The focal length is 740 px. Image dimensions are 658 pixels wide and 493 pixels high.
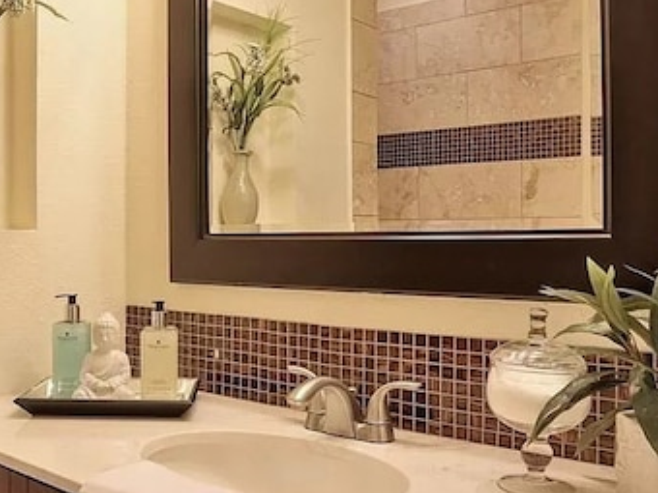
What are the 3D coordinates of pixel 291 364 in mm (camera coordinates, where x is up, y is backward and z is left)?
(-226, -1438, 75)

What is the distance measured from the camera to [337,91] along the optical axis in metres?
1.39

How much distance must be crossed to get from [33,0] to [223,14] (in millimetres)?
407

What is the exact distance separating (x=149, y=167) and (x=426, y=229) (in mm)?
720

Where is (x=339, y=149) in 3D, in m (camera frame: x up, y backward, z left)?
(0.18, -1.39, -0.02)

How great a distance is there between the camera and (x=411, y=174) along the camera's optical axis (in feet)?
4.23

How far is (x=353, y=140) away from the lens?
1.37 m

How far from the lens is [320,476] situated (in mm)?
1217

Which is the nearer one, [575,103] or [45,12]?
[575,103]

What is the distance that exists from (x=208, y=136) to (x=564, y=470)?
0.91 m

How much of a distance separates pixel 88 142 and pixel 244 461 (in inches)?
31.9

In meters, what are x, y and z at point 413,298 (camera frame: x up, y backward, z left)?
(-0.09, -1.30, -0.14)

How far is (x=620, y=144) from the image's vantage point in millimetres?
1089

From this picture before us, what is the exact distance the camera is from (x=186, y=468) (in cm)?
126

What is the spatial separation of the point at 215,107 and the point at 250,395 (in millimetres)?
603

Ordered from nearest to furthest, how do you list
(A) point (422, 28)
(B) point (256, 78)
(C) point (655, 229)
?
(C) point (655, 229) → (A) point (422, 28) → (B) point (256, 78)

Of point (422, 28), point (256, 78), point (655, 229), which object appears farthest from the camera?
point (256, 78)

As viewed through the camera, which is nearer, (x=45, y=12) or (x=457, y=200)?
(x=457, y=200)

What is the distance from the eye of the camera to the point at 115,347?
1.42m

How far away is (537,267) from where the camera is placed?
3.78 feet

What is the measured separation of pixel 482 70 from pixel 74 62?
2.94ft

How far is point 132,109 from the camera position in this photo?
1.71 meters
